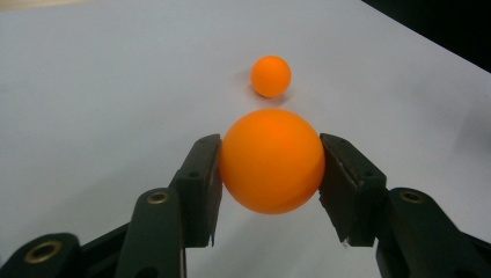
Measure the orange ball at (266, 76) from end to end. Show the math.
Physical size ≈ 3.9 cm
Opposite edges: (250, 76), (291, 76)
Apparent size = 291 - 250 = 41 px
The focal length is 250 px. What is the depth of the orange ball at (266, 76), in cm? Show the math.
Depth = focal length · physical size / apparent size = 250 · 3.9 / 41 = 23.8 cm
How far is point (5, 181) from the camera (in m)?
0.157
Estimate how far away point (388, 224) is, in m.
0.066
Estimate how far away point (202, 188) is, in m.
0.071
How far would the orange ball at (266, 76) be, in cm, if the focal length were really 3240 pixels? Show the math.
Depth = focal length · physical size / apparent size = 3240 · 3.9 / 41 = 308.2 cm
